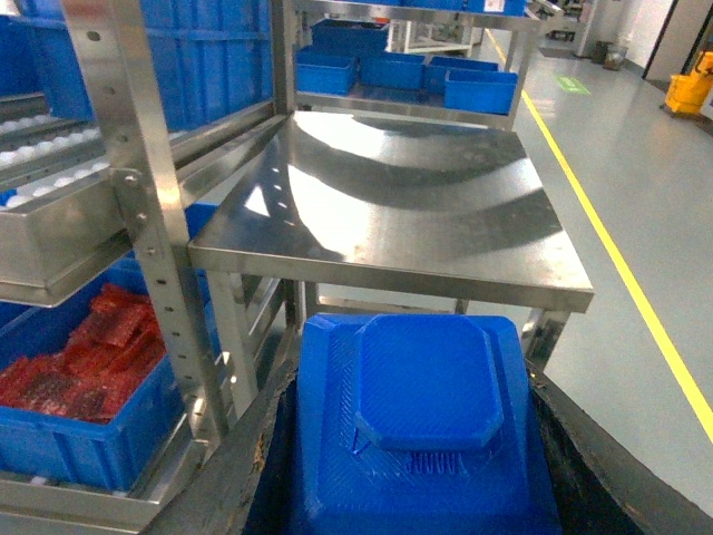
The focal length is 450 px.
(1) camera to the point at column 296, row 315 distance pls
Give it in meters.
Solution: Approximately 1.507 m.
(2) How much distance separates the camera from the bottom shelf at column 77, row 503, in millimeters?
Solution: Maybe 758 mm.
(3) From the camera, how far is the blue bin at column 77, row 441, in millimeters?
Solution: Roughly 705 mm.
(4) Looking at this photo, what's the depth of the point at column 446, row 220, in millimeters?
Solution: Around 716 mm.
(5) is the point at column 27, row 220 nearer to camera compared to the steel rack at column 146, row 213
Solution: yes
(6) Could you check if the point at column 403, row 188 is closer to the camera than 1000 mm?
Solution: yes
